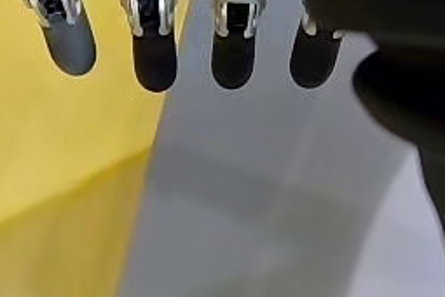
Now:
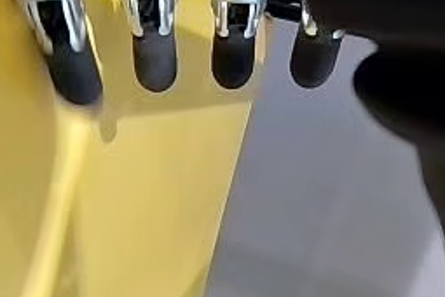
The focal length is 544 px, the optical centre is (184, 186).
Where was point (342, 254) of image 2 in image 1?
[311, 169]
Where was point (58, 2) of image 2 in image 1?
moved
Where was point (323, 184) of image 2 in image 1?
[295, 95]
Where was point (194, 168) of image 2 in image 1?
hidden
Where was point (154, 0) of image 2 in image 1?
on the gripper
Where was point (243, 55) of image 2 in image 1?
on the gripper
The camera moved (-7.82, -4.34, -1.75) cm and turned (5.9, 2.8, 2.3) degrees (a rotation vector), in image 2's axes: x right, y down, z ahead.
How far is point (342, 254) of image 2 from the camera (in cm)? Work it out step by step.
In image 1: (311, 169)
Lens distortion: small
With the camera's turn undone = (311, 169) rotated by (-5.9, -2.8, -2.3) degrees = (284, 220)
Parallax in x = 284 - 342 = -58 px
Pixels from centre = 284 - 184 = 100 px
Depth = (focal length · move right - pixels from centre · move ahead) / parallax = (544 · (-7.82) - 100 · (-1.75)) / (-58) = (-4254.08 - (-175)) / (-58) = -4079.08 / (-58) = 70.3 cm
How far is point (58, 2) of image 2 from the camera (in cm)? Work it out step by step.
In image 1: it moved, so can't triangulate
Estimated depth ≈ 12.9 cm
